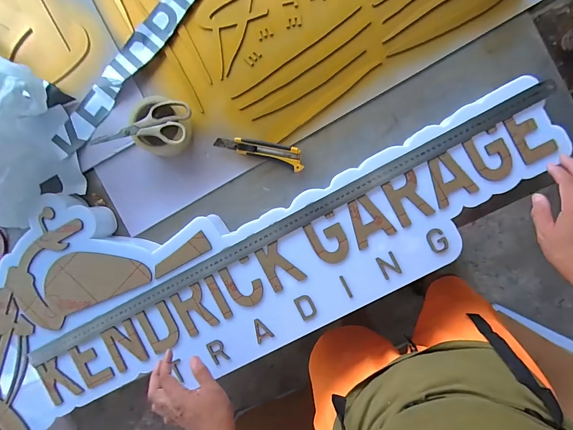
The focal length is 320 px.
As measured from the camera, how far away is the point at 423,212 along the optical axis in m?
0.530

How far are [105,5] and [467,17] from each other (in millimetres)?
700

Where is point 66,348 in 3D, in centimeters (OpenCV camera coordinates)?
(-40.0, 24.4, 60.0)

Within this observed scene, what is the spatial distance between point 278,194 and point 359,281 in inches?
8.61

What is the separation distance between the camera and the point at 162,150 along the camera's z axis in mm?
604

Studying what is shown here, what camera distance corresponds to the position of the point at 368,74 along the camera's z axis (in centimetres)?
59.4

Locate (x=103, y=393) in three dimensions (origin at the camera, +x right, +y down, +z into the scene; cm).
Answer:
(-33.9, 33.2, 60.9)

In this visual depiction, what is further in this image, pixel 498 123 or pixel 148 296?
pixel 148 296

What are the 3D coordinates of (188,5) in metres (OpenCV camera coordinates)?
(-0.187, -0.404, 0.634)

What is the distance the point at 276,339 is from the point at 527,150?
20.72 inches

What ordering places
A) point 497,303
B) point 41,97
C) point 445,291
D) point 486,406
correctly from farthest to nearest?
point 497,303 → point 445,291 → point 41,97 → point 486,406

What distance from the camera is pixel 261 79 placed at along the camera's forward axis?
628mm

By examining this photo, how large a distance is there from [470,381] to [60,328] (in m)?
0.691

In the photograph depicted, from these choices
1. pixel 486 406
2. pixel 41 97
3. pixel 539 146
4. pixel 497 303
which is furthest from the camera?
pixel 497 303

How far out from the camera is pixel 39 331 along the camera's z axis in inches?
24.37

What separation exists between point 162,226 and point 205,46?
1.193 ft

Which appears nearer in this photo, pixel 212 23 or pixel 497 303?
pixel 212 23

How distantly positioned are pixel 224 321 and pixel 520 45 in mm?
737

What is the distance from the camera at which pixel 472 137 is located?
0.519 m

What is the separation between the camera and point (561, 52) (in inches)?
43.45

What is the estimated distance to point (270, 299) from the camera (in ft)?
1.850

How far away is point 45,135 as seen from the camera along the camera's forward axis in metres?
0.650

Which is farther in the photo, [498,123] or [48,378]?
[48,378]
